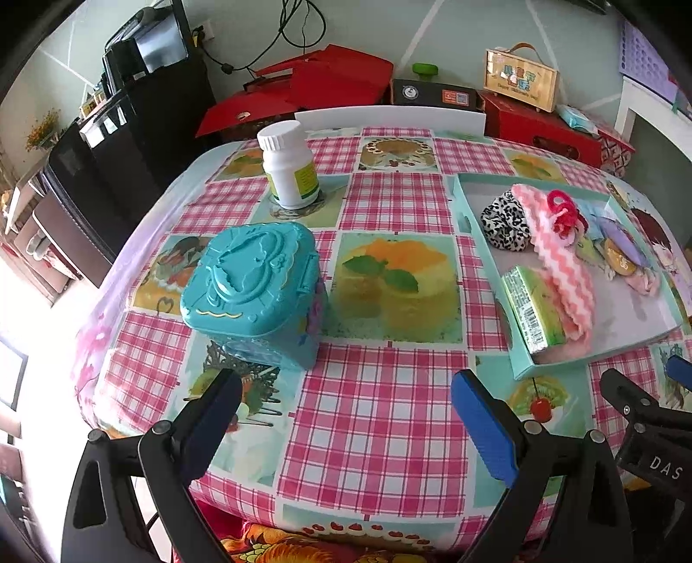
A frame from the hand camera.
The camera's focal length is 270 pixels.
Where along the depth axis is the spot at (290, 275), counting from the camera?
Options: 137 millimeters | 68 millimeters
137 millimeters
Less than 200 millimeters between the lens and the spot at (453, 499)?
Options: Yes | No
Yes
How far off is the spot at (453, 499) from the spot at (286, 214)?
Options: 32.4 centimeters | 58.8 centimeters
32.4 centimeters
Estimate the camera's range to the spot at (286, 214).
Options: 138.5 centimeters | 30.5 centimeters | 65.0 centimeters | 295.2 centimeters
30.5 centimeters
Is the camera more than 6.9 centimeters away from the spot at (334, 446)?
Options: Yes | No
Yes
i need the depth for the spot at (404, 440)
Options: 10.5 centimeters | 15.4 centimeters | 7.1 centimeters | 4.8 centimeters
15.4 centimeters
